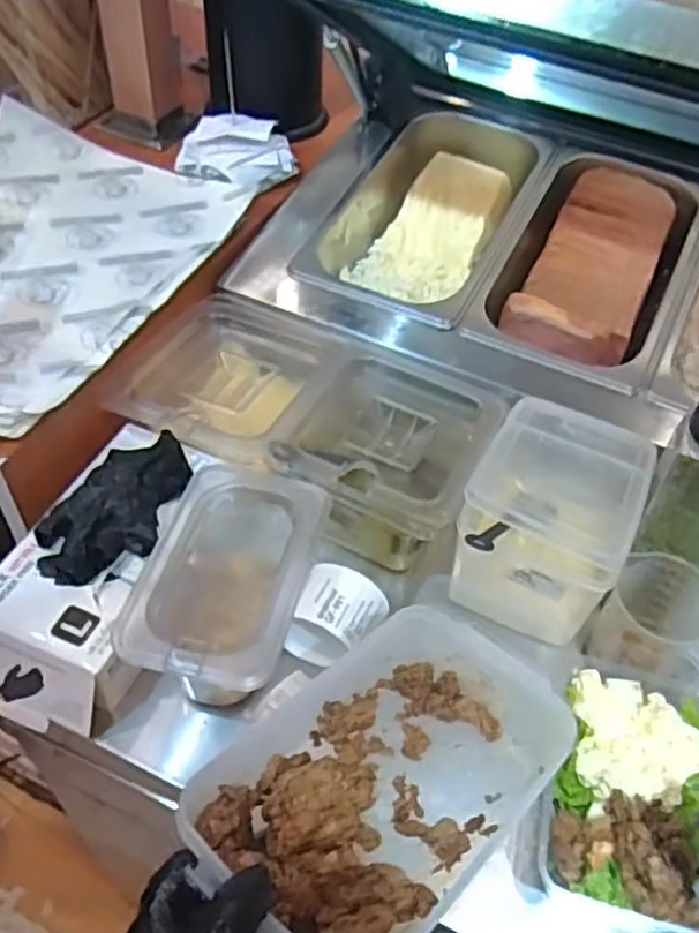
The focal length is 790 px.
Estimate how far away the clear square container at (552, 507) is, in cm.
64.2
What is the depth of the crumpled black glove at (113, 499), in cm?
59.0
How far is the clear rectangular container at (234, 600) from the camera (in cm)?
59.0
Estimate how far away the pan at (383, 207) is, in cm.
83.2
